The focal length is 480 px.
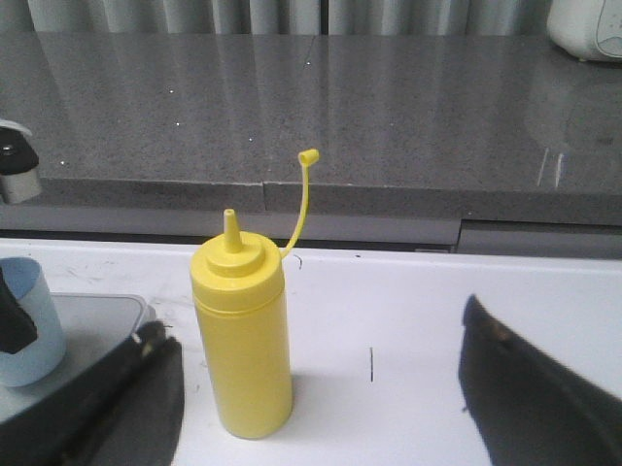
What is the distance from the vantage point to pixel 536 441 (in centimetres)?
8.0

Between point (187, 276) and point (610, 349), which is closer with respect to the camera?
point (610, 349)

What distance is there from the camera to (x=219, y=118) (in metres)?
0.67

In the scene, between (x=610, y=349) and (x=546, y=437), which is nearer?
(x=546, y=437)

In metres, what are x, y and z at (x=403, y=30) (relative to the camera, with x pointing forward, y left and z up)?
(1.020, -0.203, 0.405)

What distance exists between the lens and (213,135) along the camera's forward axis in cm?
63.0

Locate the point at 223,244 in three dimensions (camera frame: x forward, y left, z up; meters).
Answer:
(0.308, 0.055, -0.014)

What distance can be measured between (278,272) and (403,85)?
0.55 metres

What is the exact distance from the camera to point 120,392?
3.36 inches

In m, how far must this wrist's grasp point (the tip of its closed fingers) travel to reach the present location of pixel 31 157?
0.26

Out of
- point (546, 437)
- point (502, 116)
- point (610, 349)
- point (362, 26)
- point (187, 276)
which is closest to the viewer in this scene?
point (546, 437)

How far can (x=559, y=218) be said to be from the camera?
20.30 inches

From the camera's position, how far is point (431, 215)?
0.53m

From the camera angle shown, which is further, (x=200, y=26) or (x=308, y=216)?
(x=200, y=26)

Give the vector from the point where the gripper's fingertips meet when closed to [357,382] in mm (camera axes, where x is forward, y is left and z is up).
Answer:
(309, -41, -110)

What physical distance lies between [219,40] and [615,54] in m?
0.73

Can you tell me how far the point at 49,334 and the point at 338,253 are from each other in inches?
12.41

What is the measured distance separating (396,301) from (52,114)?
1.821 ft

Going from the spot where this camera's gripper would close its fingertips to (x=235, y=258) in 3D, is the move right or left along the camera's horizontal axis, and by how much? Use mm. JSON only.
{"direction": "left", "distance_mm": 48}

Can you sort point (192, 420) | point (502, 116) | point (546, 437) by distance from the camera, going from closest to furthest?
point (546, 437) → point (192, 420) → point (502, 116)

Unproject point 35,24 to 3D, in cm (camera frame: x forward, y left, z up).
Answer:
(109.3, 61.7, 44.7)

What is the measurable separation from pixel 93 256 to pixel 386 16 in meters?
0.76

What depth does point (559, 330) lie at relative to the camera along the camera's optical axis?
468 millimetres

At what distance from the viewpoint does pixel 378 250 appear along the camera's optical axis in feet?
1.88

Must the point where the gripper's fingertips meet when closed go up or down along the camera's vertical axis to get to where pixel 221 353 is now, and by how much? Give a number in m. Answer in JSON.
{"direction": "down", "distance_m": 0.057}

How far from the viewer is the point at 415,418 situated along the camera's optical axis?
39.5 centimetres

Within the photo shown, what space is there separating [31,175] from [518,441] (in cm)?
30.9
